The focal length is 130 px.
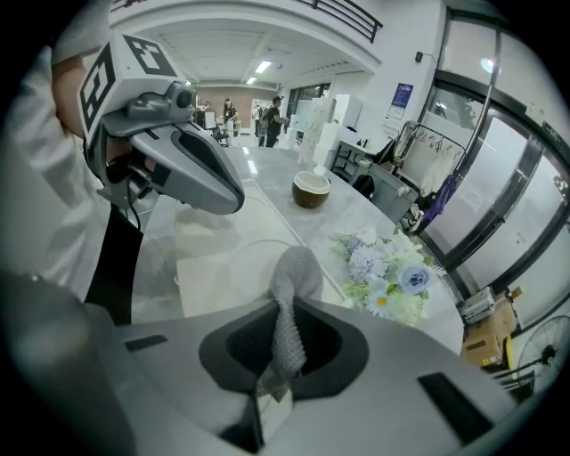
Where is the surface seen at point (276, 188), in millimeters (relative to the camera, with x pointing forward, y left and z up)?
(395, 37, 130)

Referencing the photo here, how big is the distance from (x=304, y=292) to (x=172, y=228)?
0.278 meters

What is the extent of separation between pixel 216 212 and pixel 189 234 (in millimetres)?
66

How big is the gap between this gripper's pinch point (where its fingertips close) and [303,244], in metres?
0.069

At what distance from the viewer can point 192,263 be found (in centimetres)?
12.0

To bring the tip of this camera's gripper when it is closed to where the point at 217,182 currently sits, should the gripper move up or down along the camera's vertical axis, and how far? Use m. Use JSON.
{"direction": "up", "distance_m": 0.095}

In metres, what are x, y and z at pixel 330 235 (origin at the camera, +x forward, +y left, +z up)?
(0.293, -0.095, -0.010)

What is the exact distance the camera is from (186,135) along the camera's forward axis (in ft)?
0.308

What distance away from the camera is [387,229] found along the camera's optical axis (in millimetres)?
366

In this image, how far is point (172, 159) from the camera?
0.072m

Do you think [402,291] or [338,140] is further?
[338,140]

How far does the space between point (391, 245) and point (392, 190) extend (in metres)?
1.973

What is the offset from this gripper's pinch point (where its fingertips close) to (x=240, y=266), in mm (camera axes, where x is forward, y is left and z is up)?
(24, 42, 17)

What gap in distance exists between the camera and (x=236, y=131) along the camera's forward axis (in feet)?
10.899

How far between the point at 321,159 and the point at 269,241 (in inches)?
119.86

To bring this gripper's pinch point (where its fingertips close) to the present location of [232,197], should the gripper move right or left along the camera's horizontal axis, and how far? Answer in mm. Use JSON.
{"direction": "left", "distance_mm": 43}

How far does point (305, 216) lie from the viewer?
1.062 feet

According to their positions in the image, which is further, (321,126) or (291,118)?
(291,118)

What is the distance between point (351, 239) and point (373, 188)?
1919mm

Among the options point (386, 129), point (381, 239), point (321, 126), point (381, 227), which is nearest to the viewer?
point (381, 239)

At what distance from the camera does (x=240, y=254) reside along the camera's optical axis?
0.140 metres

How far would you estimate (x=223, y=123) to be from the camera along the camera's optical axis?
2947 mm

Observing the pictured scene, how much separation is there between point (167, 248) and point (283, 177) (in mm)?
399

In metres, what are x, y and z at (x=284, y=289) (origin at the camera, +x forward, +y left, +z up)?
(0.107, 0.003, -0.048)

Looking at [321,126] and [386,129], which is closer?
[386,129]

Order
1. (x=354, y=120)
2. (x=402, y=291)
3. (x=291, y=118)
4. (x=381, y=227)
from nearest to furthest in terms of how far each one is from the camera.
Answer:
(x=402, y=291)
(x=381, y=227)
(x=354, y=120)
(x=291, y=118)

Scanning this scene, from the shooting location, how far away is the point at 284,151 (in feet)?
2.410
